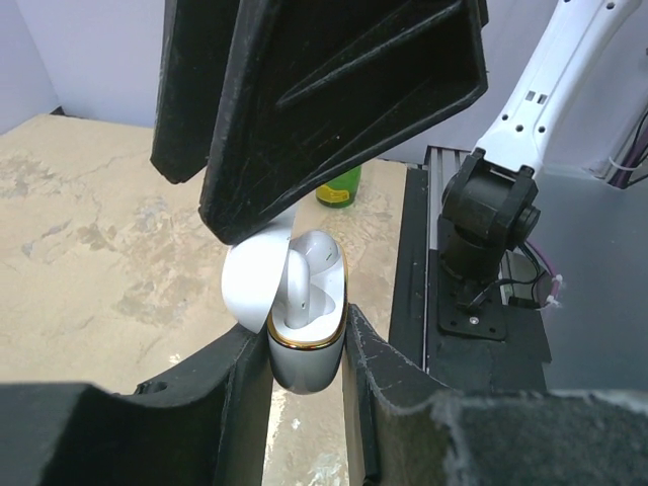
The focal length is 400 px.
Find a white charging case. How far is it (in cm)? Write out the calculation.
Position in the image: (305, 353)
Endpoints: (255, 235), (340, 359)
Size in pixels = √((340 − 255)² + (359 − 235)²) = 150 px
True size ≈ 4.1 cm
Distance from the camera = focal length × true size ÷ size in pixels = 400 × 4.1 ÷ 150 = 10.9 cm
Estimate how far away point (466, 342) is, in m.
0.406
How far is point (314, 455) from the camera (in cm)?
32.6
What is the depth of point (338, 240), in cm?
51.8
